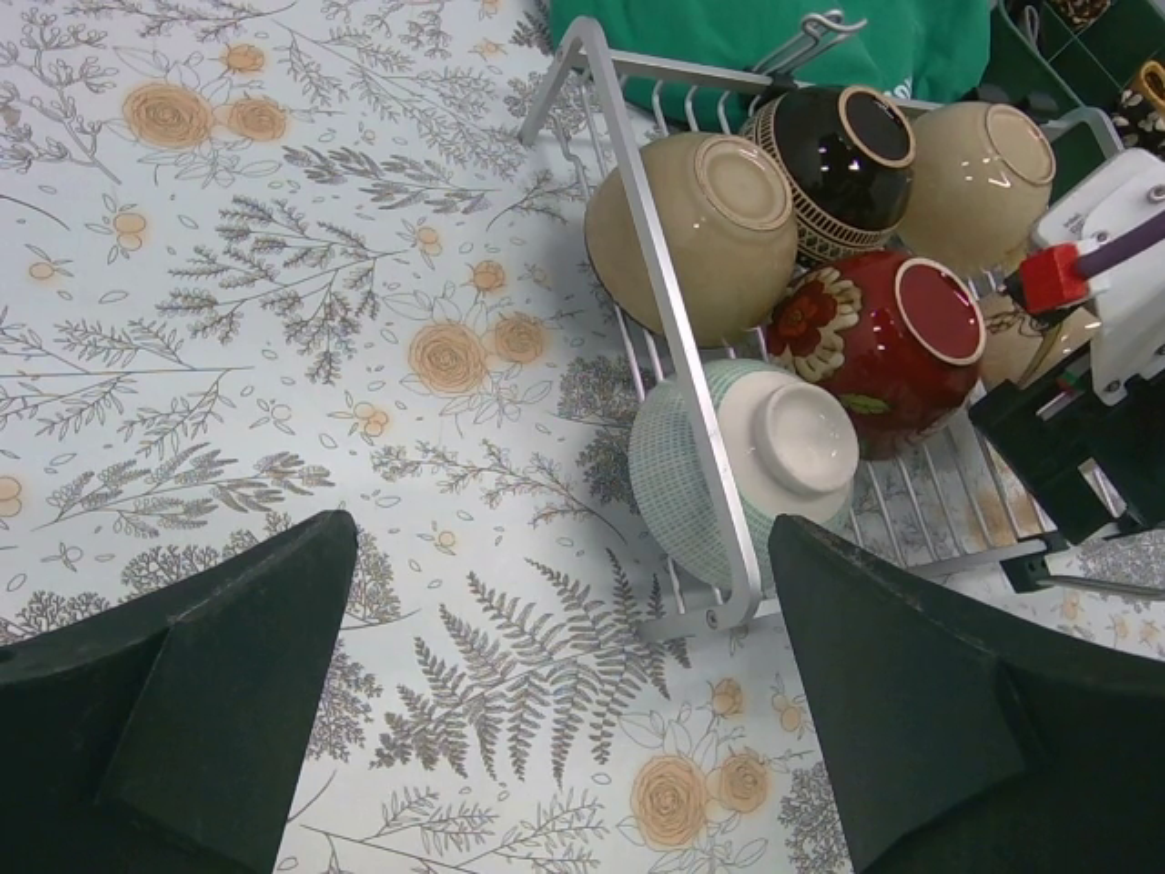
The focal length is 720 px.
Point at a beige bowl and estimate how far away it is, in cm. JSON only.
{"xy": [985, 162], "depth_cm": 41.6}
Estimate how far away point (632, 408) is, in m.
0.391
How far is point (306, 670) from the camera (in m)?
0.124
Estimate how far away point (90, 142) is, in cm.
33.1
